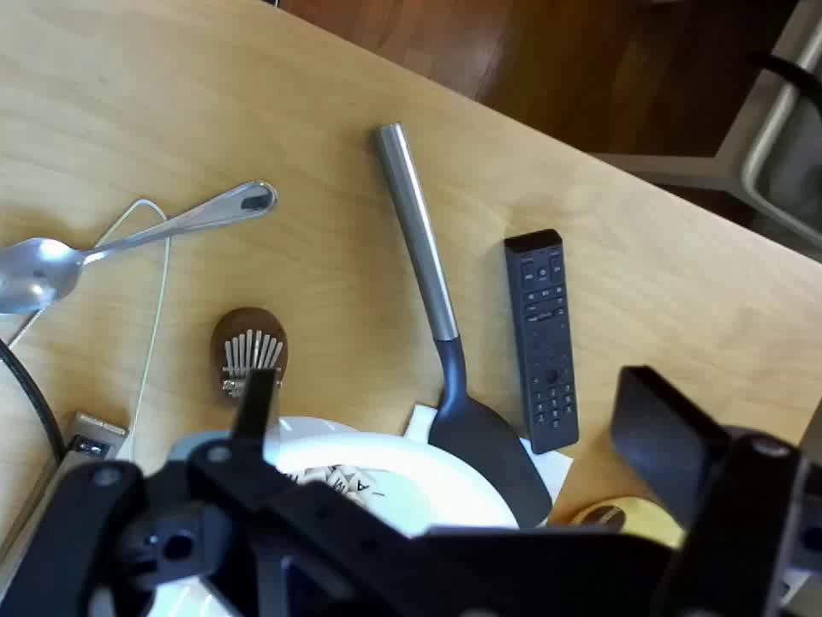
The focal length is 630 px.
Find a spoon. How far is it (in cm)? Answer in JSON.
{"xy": [29, 275], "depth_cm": 37.4}
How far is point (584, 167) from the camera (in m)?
0.494
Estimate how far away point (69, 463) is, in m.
0.403
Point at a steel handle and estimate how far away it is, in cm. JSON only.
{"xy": [402, 178], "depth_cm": 43.6}
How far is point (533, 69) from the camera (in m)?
1.288
